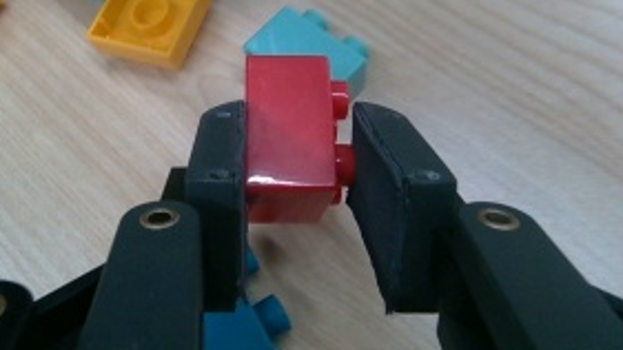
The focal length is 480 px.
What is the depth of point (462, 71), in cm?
14.3
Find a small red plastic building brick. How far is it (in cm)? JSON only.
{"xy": [298, 165], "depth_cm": 8.6}
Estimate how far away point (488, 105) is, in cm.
13.7
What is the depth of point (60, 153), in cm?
15.4
